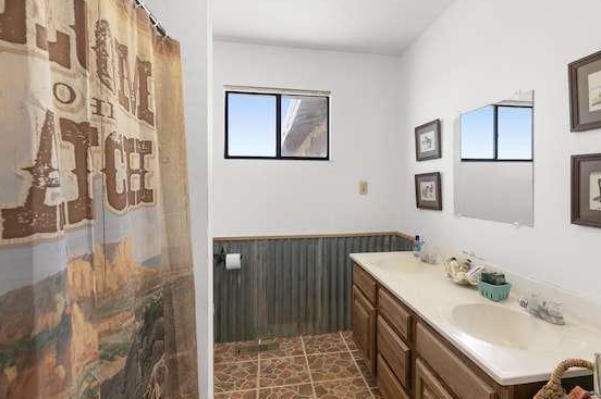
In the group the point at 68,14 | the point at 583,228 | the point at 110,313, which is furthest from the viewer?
the point at 583,228

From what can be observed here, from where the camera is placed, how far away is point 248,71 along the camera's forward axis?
262cm

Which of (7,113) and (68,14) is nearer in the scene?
(7,113)

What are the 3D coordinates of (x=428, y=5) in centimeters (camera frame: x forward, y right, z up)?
(196, 92, 139)

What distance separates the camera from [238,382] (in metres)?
2.15

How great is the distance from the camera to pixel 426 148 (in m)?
2.27

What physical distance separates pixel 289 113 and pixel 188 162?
1.67 metres

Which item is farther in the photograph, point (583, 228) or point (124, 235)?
point (583, 228)

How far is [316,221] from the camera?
275cm

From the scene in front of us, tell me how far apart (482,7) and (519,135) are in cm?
86

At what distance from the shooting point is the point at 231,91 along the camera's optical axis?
2.66 meters

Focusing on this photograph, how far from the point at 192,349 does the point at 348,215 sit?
188cm

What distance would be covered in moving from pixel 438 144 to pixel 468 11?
875 mm

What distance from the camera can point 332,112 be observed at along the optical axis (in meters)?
2.72

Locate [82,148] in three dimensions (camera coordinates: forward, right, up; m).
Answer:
(0.65, -0.47, 0.11)

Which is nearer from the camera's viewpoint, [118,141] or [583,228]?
[118,141]

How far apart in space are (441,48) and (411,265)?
65.5 inches

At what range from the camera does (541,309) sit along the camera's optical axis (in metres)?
1.19

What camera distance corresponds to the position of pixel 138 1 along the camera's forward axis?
934mm

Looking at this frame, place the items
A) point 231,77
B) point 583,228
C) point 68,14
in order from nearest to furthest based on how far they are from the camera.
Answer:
1. point 68,14
2. point 583,228
3. point 231,77

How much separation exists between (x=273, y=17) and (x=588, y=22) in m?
1.91

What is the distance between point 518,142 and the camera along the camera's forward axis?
145 centimetres

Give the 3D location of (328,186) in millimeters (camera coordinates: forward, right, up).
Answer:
(2744, 278, 130)
